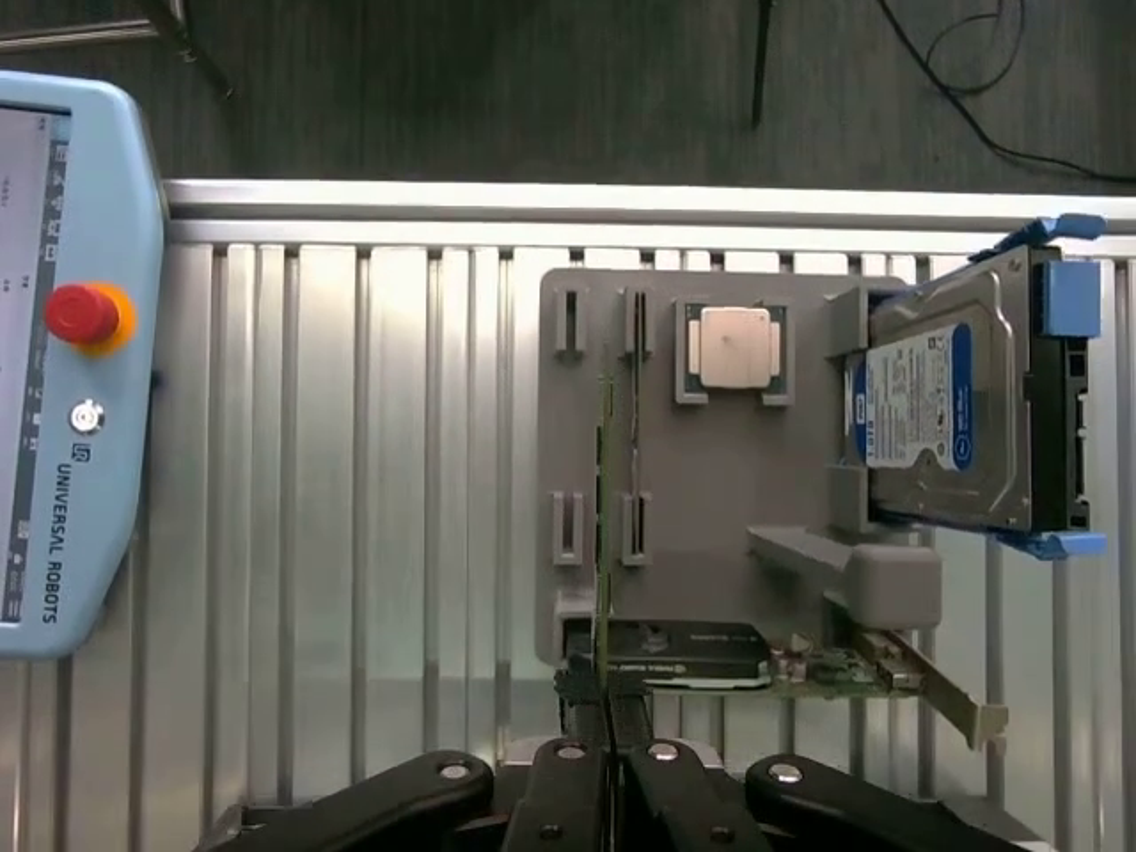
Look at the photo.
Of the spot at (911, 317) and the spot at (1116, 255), the spot at (911, 317) is higher.
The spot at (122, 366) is 3.3 cm above the tabletop.
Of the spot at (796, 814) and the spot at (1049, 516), the spot at (1049, 516) is lower.
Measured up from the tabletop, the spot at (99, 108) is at 3.2 cm.
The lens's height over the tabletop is 39.0 cm.
